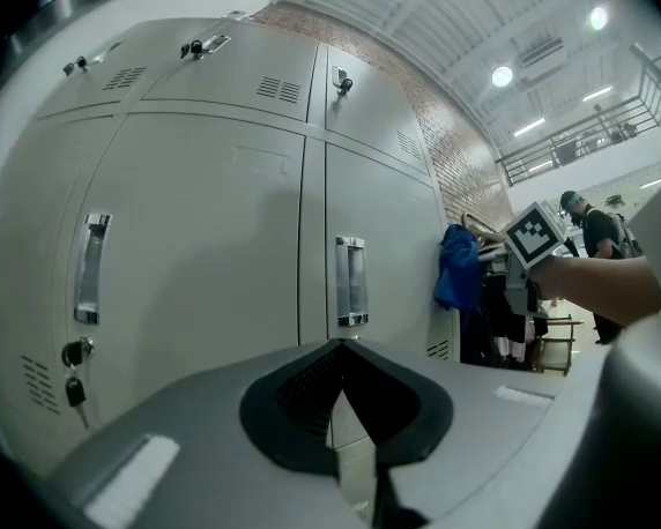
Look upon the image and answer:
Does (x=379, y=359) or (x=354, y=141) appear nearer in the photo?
(x=379, y=359)

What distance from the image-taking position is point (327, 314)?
189mm

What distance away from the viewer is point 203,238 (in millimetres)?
149

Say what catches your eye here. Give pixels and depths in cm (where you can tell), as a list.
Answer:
- person (602, 235)
- cloth (458, 267): 24.3 cm

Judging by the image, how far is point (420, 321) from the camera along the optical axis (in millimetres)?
247

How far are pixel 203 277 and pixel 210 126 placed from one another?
0.188 m

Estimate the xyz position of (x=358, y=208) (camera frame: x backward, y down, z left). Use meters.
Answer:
(-0.231, -0.077, -0.039)

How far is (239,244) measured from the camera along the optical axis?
163 mm

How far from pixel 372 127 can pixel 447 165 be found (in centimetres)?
214.1

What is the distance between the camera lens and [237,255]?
6.32 inches

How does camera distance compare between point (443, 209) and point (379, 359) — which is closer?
point (379, 359)

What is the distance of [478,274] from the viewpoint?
0.225 meters

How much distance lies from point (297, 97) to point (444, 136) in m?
2.780

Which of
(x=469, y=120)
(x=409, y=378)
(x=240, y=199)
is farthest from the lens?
(x=469, y=120)

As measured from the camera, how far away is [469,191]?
5.983 feet

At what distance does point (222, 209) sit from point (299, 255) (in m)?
0.094

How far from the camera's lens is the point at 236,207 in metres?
0.165

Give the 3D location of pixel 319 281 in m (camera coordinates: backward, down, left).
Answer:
(-0.191, 0.018, 0.012)
